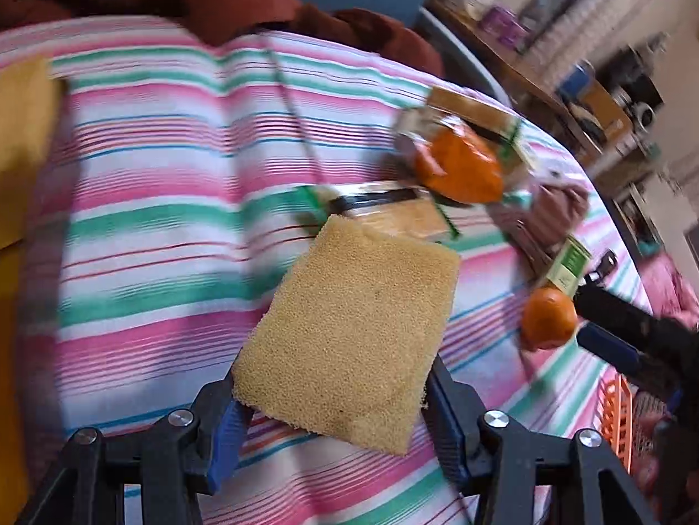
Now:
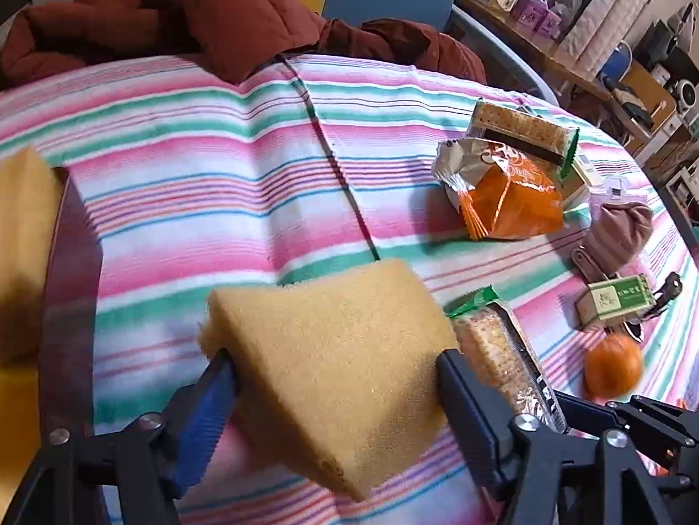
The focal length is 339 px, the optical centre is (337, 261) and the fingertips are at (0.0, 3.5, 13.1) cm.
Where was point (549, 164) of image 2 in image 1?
[492, 143]
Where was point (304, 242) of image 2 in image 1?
[265, 177]
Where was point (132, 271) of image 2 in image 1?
[106, 187]
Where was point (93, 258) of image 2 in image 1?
[73, 173]
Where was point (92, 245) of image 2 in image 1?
[73, 160]
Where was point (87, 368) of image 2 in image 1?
[57, 272]
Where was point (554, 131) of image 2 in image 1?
[499, 115]
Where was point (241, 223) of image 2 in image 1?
[208, 159]
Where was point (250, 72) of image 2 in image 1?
[229, 37]
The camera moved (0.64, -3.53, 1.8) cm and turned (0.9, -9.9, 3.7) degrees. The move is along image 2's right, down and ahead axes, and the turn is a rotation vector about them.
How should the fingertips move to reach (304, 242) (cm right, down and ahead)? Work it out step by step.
In image 1: (265, 177)
Lens distortion: small
With the camera's turn undone = (265, 177) rotated by (-0.9, 9.9, -3.7) degrees = (320, 187)
Disparity in y = 187 − 242 = -55 px
Pixels from centre = 187 − 261 = -74 px
Depth = (focal length × move down − pixels from centre × move ahead) ÷ disparity = (339 × (-3.53) − (-74) × 1.8) ÷ (-55) = (-1196.67 − (-133.2)) ÷ (-55) = -1063.47 ÷ (-55) = 19.3 cm
Right of the camera = (x − centre x) × depth ÷ focal length = (304 − 337) × 19.3 ÷ 339 = -1.9 cm
Down from the camera = (y − centre y) × depth ÷ focal length = (242 − 261) × 19.3 ÷ 339 = -1.1 cm
Offset = (right, down, depth) − fingertips = (-1.9, -1.1, 19.3) − (0.0, 3.5, 13.1) = (-1.9, -4.6, 6.2) cm
If I closed now, would that point be between the fingertips? no
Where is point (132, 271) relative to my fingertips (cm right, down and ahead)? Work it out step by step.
In image 1: (106, 187)
Lens distortion: too large to triangulate
Estimated depth ≈ 15.3 cm
Right of the camera ≈ -10.7 cm
Down from the camera ≈ 0.5 cm
Offset = (right, down, depth) − fingertips = (-10.7, 0.5, 15.3) − (0.0, 3.5, 13.1) = (-10.7, -3.0, 2.2) cm
If I closed now, would that point be between the fingertips? no
